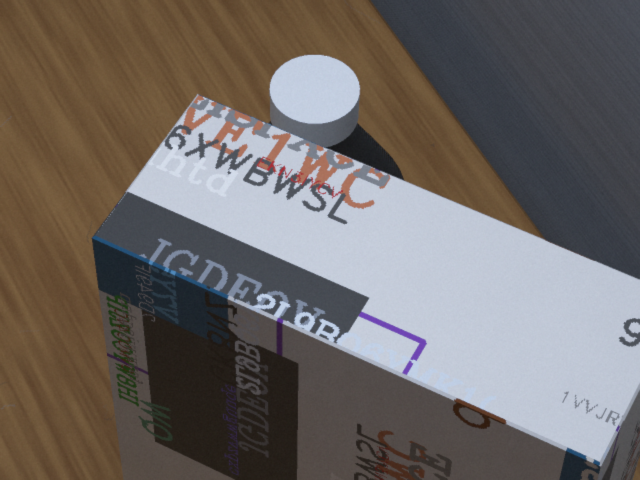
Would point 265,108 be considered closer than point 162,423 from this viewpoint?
No

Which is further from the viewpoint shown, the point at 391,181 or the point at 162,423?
the point at 162,423

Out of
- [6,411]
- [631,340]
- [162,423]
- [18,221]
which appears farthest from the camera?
[18,221]

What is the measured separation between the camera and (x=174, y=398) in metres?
0.646

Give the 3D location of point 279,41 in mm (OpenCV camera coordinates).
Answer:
(-19, -93, 930)

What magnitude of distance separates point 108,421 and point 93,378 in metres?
0.022

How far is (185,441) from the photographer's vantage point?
66.6 centimetres

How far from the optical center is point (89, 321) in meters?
0.836

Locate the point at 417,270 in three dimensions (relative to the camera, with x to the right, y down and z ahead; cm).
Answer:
(2.9, 0.9, 58.8)

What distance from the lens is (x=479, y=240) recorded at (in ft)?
1.951

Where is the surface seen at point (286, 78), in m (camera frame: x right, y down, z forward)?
(-0.011, -0.054, 0.664)

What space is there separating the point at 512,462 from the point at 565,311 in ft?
0.154

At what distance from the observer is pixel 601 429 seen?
55.7 cm

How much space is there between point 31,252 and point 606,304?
0.345 metres

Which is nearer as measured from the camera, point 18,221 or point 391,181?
point 391,181

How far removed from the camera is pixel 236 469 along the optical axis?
2.175 feet

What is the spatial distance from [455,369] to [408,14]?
1.483ft

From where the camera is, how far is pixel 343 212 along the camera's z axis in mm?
600

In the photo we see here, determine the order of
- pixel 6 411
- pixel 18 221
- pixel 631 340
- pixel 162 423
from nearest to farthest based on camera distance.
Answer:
pixel 631 340 < pixel 162 423 < pixel 6 411 < pixel 18 221

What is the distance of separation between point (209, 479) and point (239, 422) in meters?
0.050

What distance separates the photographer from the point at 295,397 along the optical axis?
0.606 meters

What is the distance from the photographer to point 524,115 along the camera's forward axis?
0.913 m

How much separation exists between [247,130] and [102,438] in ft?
0.745
